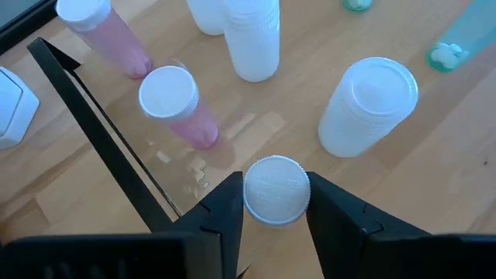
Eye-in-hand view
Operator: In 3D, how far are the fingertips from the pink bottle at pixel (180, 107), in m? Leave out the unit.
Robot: 0.054
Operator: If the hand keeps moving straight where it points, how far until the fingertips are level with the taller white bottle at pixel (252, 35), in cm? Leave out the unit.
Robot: 5.1
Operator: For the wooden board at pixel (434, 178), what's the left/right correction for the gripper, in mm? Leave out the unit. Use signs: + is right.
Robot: 202
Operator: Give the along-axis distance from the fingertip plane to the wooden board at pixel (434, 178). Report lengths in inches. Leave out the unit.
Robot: 6.3
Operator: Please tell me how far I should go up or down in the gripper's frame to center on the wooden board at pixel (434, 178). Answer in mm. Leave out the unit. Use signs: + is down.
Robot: 82
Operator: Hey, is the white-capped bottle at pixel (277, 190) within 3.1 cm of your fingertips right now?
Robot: Yes.
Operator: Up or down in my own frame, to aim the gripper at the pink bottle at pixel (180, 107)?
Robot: up
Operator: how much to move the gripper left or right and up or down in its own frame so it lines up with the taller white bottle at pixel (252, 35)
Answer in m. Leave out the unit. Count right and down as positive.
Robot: (-0.009, -0.063)
